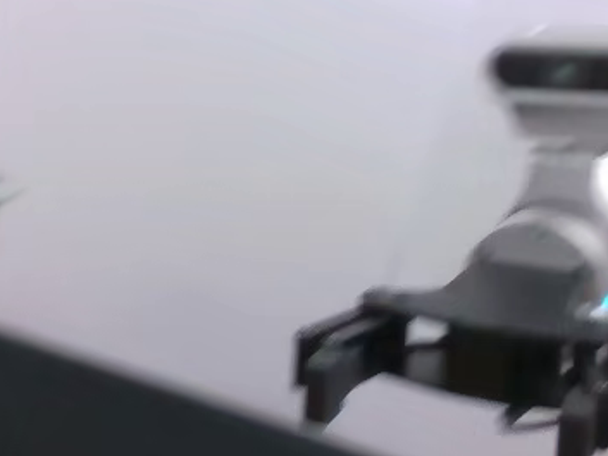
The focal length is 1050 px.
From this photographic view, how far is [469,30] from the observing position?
2.798 feet

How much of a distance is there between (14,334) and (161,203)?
0.557 feet

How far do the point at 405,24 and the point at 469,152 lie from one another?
0.383 feet

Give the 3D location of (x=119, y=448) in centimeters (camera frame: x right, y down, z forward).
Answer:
(-12.9, 15.4, 74.1)

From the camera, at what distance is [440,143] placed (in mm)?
866

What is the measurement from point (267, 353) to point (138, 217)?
0.158 meters

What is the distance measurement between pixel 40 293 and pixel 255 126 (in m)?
0.232

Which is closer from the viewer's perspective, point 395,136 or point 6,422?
point 6,422

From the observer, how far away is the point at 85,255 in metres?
0.881

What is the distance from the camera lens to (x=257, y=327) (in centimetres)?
88.9

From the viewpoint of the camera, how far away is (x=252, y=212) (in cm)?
87.5

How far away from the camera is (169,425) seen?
81.3 centimetres

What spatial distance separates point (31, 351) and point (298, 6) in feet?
1.206

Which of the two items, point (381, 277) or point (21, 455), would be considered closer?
point (21, 455)

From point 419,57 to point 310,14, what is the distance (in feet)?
0.312

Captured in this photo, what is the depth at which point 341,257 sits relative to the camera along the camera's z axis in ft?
2.888

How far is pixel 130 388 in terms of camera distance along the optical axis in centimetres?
87.1

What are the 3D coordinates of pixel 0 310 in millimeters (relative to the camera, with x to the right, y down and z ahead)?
(-258, 71, 888)

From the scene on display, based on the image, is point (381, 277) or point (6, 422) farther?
point (381, 277)

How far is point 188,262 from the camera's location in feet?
2.891

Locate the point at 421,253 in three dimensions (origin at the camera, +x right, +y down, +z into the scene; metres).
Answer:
(0.097, 0.021, 0.880)
